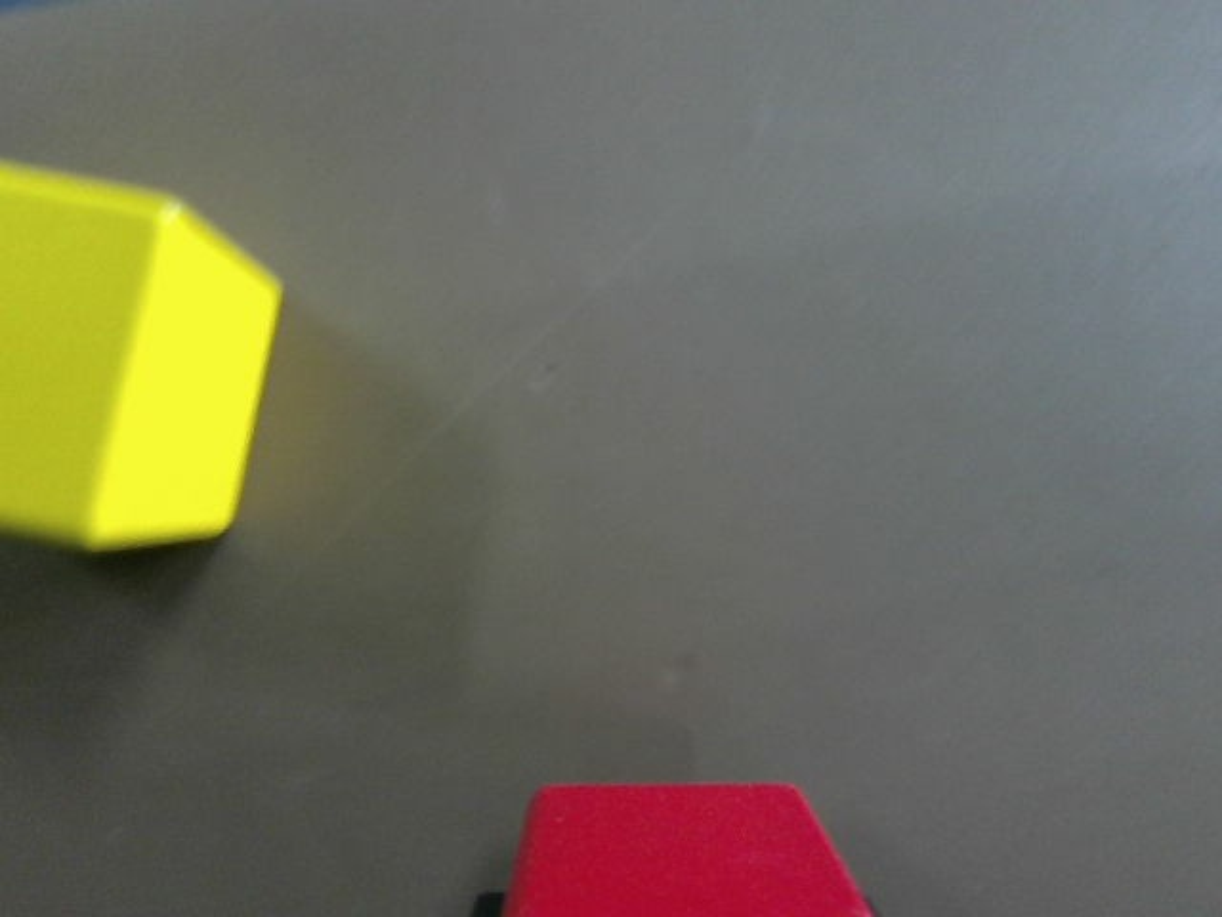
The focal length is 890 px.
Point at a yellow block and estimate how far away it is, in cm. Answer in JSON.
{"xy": [138, 323], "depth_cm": 12.7}
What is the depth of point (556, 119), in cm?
18.1
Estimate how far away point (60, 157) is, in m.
0.175
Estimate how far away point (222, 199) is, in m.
0.176
